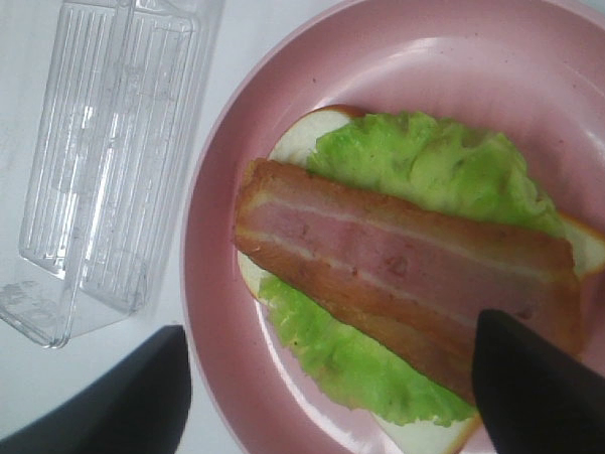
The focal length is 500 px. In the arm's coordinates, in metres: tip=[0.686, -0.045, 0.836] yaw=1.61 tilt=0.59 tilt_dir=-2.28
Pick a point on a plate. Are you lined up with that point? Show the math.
Plate: pixel (545, 72)
Spot straight below the gripper: (398, 315)
Offset right in the image ≈ 0.047 m
Offset up in the image ≈ 0.083 m
Image right, in the arm's axes = (cos(yaw), sin(yaw)) = (cos(1.61), sin(1.61)) = (-0.039, 0.999)
Image up, in the arm's axes = (-sin(yaw), cos(yaw)) = (-0.999, -0.039)
Move = offset right × image right + offset up × image up = 0.047 × (-0.039, 0.999) + 0.083 × (-0.999, -0.039) = (-0.085, 0.044) m
Target = tip + move = (0.686, -0.045) + (-0.085, 0.044) = (0.601, -0.001) m
Length of the move = √((-0.085)² + 0.044²) = 0.096 m
Lined up (within 0.02 m)? 0.096 ≥ 0.02, so no
